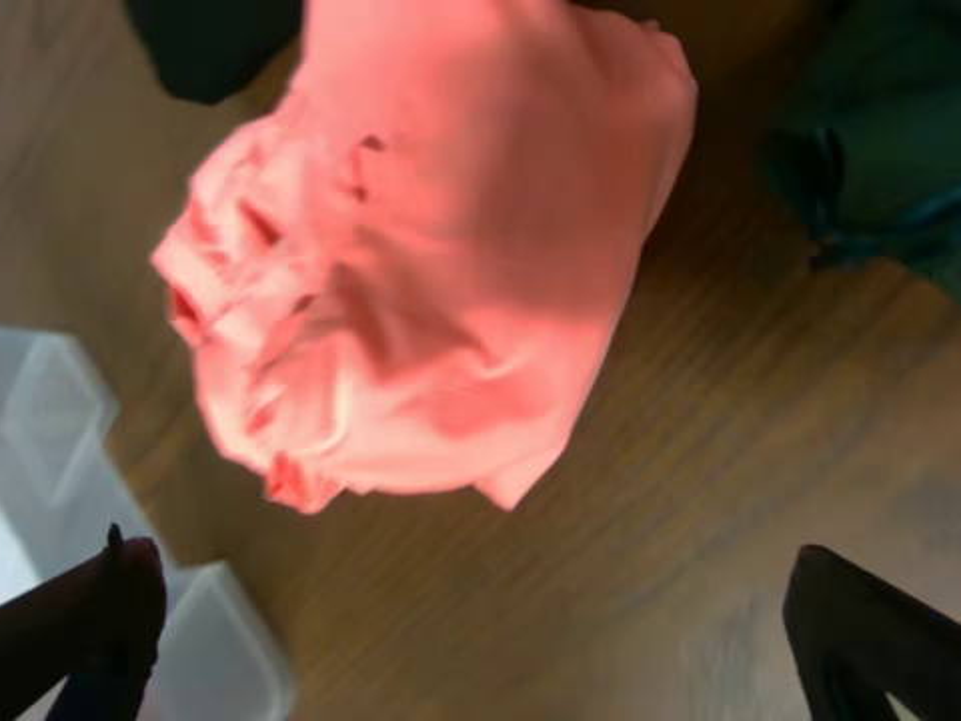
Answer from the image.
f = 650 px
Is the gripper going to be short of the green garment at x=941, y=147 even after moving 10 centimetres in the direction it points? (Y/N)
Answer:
N.
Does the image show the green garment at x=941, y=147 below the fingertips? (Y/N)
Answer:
N.
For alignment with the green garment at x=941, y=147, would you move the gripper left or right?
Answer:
Right.
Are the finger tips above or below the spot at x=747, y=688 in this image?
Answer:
Above.
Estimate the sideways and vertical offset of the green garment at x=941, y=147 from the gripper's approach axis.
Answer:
Right by 9.2 centimetres, then up by 5.6 centimetres.
